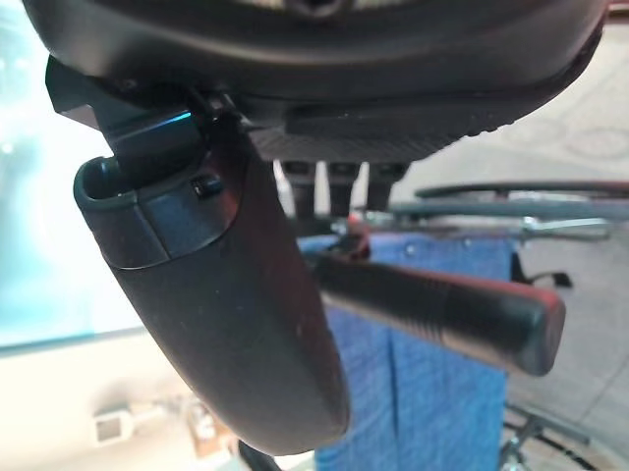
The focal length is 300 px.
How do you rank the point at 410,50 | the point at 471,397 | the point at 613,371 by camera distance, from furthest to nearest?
the point at 613,371 → the point at 471,397 → the point at 410,50

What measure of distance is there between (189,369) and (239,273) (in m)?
0.028

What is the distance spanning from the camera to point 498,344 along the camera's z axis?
0.336 feet

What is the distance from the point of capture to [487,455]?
0.431m

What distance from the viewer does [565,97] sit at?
57.1 centimetres

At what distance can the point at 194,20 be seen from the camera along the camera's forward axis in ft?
0.135

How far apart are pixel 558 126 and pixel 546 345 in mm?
691

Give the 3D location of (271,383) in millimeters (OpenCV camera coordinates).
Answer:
(-10, 33, 70)

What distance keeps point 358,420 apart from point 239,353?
0.831ft

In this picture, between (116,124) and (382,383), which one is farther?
(382,383)

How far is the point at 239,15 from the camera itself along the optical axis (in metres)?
0.041

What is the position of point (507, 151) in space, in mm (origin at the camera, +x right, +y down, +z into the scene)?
(433, -210, 666)

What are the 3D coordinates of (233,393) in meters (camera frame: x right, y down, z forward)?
(-0.019, 0.035, 0.071)

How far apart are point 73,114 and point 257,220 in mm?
37

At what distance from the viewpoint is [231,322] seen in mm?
62

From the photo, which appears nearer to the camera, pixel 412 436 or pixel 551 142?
pixel 412 436

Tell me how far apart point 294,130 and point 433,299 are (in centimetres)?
8.9

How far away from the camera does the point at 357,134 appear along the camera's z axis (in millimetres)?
69

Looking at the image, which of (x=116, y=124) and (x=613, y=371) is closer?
(x=116, y=124)

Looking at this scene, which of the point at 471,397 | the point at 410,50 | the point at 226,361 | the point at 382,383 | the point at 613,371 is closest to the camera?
the point at 410,50

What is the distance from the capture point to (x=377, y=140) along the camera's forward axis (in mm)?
74

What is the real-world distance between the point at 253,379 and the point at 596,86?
0.772 meters

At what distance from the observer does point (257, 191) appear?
0.061 metres
